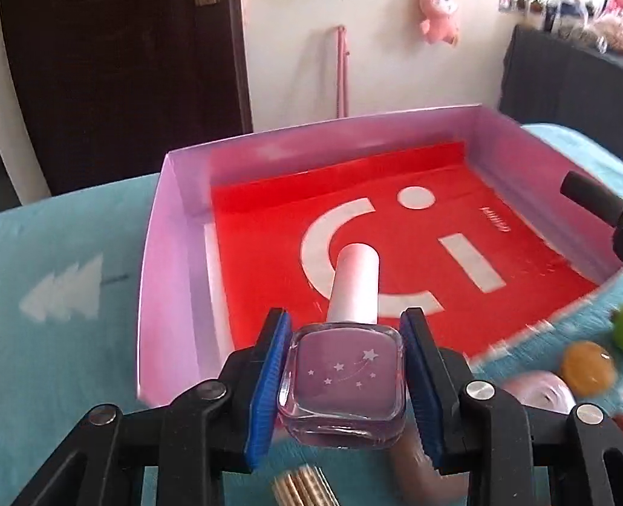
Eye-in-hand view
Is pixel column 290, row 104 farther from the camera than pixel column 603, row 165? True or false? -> true
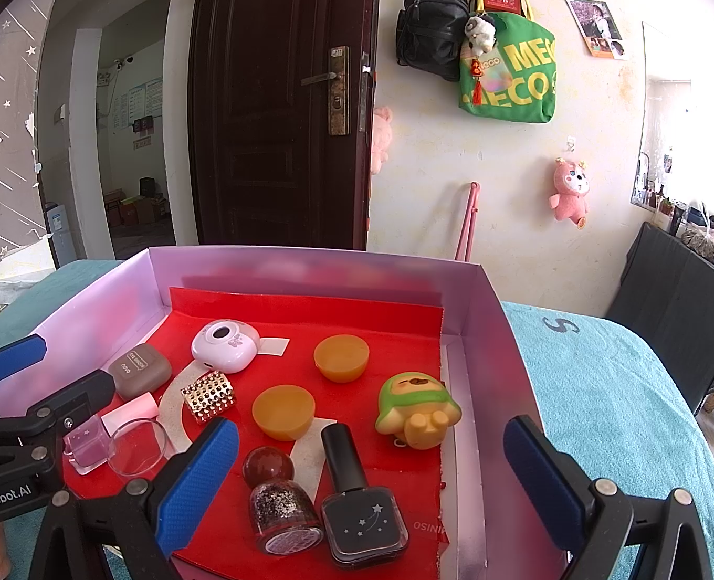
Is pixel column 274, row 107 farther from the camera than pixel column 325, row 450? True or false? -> true
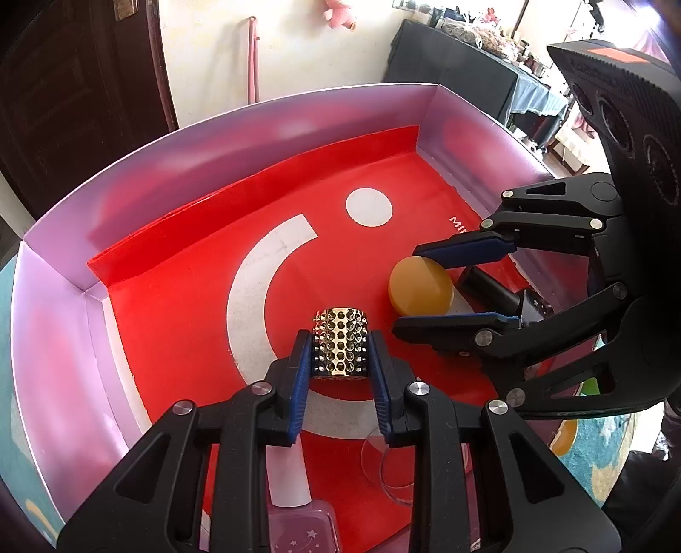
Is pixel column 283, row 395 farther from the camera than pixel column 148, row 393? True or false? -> false
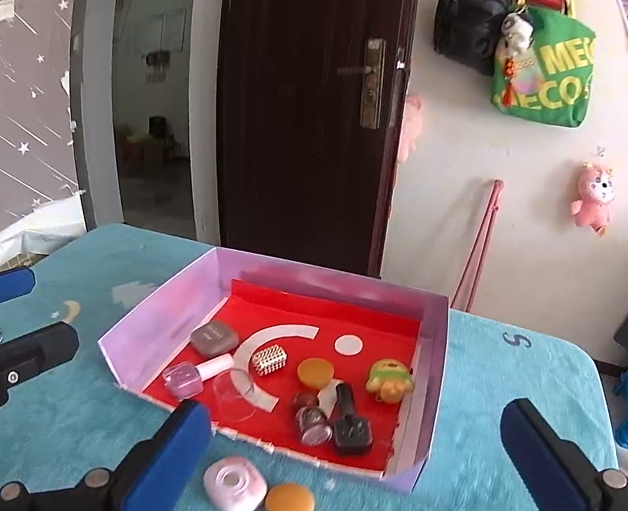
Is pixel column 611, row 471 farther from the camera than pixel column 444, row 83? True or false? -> false
